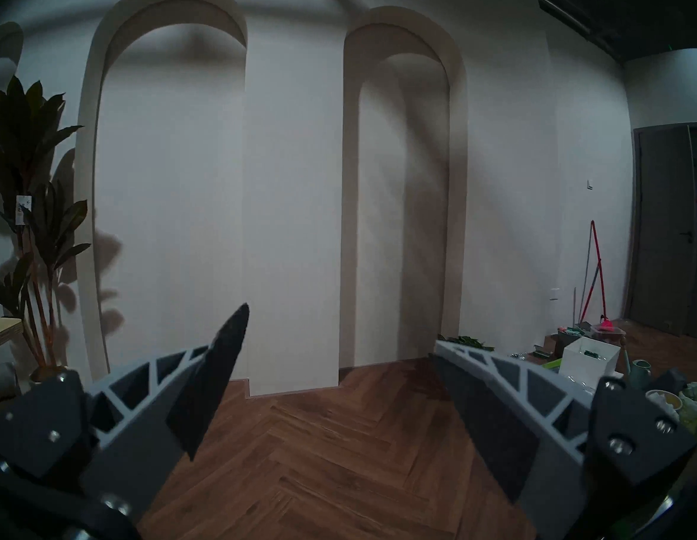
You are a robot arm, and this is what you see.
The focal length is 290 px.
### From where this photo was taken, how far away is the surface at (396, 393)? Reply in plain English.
The surface at (396, 393) has a depth from the camera of 155.0 cm.

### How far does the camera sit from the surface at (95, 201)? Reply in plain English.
The range from the camera to the surface at (95, 201) is 128.3 cm.

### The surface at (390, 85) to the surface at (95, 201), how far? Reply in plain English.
Measured in 3D, the distance from the surface at (390, 85) to the surface at (95, 201) is 181.6 cm.

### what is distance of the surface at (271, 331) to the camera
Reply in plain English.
The depth of the surface at (271, 331) is 146.2 cm.

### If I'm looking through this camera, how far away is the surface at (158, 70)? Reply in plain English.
Looking through the camera, the surface at (158, 70) is about 128.0 cm away.

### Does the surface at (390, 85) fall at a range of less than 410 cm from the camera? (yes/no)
Yes

